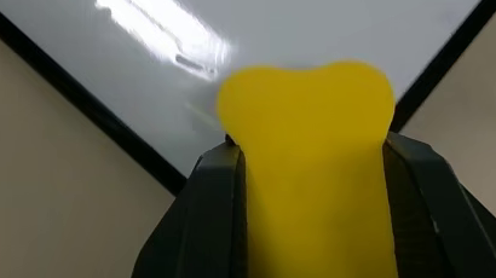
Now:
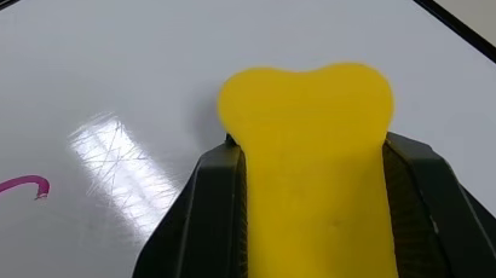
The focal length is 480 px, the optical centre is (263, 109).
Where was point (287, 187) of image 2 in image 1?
moved
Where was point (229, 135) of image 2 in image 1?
on the gripper
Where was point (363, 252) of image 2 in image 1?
moved
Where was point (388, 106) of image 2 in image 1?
moved
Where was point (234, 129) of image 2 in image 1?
moved
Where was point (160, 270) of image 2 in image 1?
on the gripper
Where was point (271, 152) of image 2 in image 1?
moved
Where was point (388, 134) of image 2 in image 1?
on the gripper
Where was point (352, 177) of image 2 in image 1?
moved
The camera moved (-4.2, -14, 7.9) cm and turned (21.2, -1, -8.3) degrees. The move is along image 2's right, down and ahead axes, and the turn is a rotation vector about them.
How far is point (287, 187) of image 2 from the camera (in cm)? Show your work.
Match in image 1: it moved, so can't triangulate
Depth by eye ≈ 9.4 cm
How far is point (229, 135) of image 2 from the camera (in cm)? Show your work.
Match in image 1: it moves with the camera, so can't triangulate
Depth by eye ≈ 10.5 cm
